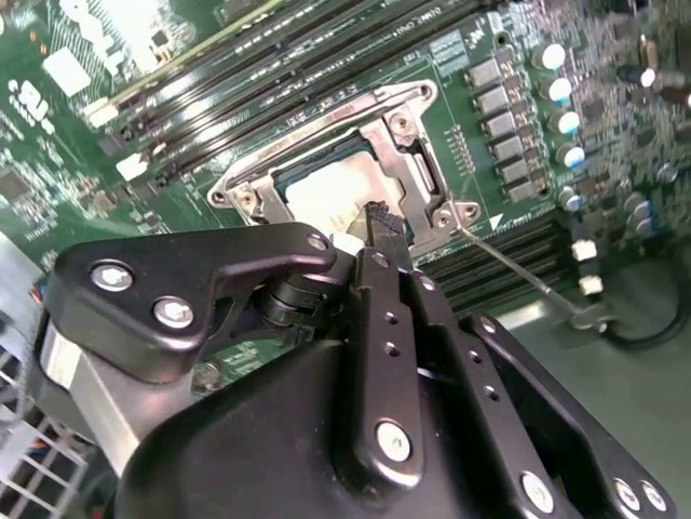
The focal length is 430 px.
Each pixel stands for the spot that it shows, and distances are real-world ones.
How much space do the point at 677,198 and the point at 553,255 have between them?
0.058 m

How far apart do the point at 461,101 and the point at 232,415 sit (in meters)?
0.144

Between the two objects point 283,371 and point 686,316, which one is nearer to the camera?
point 283,371

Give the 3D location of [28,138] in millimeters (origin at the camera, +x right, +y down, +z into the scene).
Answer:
(-125, -46, 167)

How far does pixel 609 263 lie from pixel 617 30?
103mm

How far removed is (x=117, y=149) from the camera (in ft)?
0.500

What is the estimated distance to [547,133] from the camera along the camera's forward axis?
0.171 m

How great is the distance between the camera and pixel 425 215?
0.184 m

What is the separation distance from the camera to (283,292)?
11.0 centimetres

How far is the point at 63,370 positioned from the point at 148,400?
18 millimetres

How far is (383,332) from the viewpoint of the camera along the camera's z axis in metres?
0.090

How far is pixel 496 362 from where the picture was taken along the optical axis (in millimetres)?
113

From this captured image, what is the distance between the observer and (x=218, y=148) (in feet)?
0.554

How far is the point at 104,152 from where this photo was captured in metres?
0.171

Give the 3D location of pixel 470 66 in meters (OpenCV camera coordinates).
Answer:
(0.046, -0.069, 0.156)

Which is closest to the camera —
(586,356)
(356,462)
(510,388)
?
(356,462)

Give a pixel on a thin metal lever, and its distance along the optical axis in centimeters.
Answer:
[528,276], 20.4 centimeters

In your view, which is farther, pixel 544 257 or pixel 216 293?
pixel 544 257
